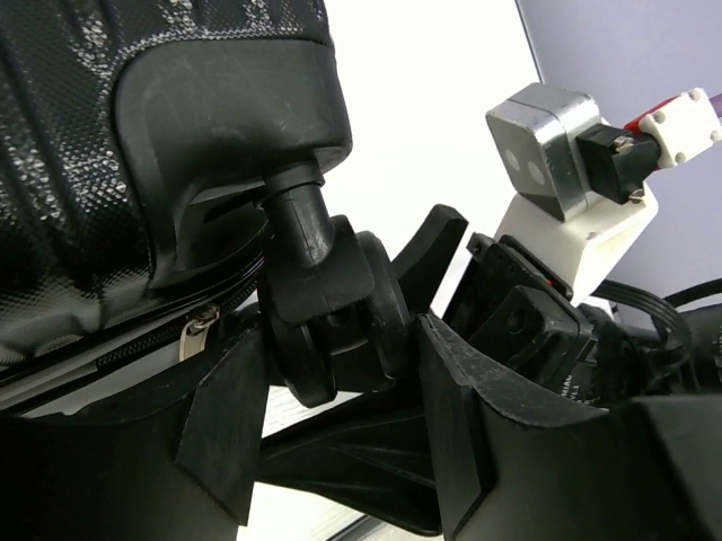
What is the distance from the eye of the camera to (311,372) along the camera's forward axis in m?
0.14

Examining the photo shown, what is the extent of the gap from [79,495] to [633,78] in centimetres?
66.9

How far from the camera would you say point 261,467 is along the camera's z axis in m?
0.16

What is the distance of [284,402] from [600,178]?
24.8 centimetres

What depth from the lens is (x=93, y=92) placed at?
3.57 inches

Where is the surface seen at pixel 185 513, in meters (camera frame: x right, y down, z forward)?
(-0.032, 0.042, 0.076)

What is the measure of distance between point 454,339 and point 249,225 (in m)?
0.09

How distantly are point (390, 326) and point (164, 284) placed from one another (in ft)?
0.28

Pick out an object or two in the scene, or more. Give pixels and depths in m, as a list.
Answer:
- small black caster wheel (339, 304): 0.136 m
- shell (90, 147): 0.090 m

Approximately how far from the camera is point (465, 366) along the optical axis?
0.317ft

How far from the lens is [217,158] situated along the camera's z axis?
111 mm

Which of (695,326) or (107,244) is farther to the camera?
(695,326)

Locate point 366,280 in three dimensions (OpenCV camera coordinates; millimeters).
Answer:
(0, 2, 138)

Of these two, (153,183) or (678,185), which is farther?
(678,185)

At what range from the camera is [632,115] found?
552mm

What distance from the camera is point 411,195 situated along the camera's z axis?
419 mm

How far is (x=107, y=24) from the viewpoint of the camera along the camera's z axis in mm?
92
